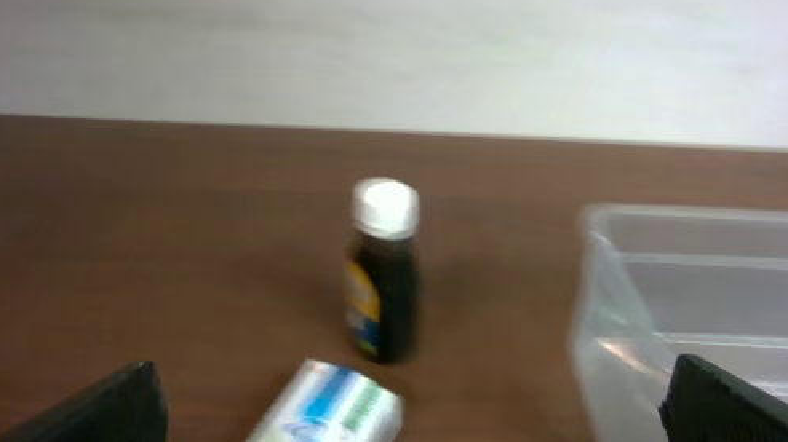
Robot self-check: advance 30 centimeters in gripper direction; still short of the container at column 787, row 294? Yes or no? no
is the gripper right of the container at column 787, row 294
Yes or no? no
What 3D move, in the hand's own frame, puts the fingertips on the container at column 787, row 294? right 23.2 centimeters, down 12.3 centimeters, forward 19.6 centimeters
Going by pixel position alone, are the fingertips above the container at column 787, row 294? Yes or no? no
